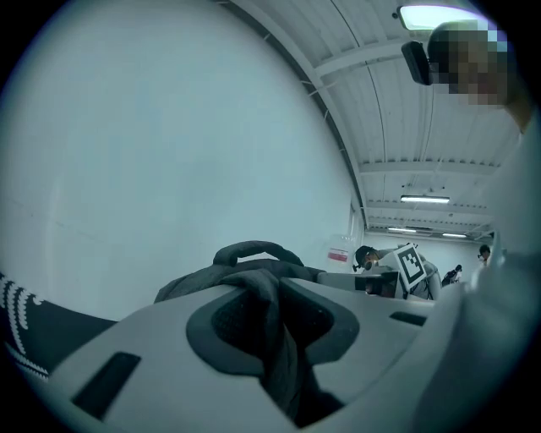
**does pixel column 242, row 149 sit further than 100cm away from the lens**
no

